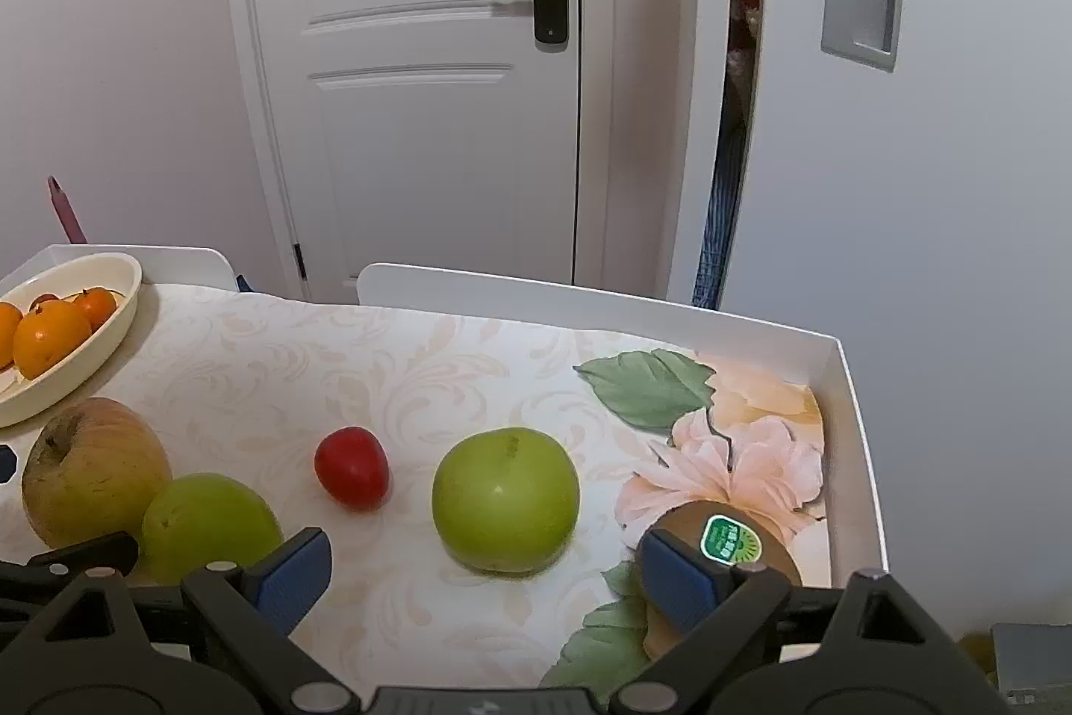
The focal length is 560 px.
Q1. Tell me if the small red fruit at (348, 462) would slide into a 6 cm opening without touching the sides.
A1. Yes.

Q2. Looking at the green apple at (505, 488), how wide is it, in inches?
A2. Roughly 2.0 in.

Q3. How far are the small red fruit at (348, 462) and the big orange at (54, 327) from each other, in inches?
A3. Roughly 9.2 in.

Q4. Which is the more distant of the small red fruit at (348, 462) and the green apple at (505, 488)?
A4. The small red fruit is further away.

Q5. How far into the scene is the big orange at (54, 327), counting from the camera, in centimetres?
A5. 27.1 cm.

